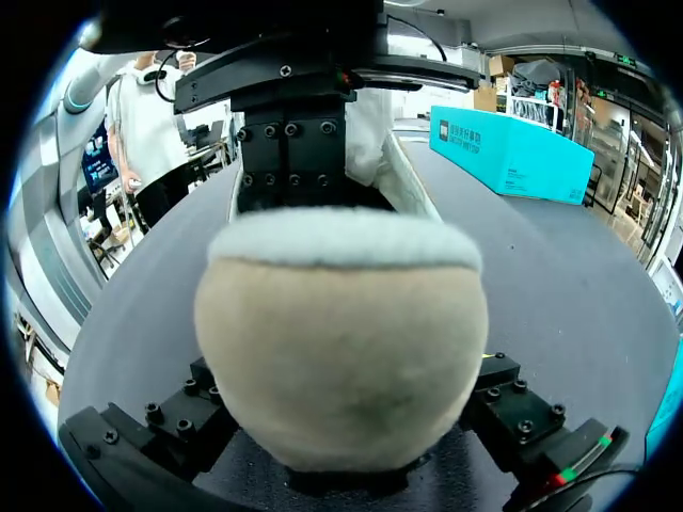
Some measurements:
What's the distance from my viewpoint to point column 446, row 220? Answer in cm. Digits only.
25.0
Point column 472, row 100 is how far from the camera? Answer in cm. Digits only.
180.5
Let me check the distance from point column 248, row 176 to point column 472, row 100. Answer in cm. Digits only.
285.0
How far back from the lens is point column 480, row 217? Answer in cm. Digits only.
25.6
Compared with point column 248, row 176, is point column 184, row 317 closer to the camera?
No.
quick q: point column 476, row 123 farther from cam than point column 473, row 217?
Yes.
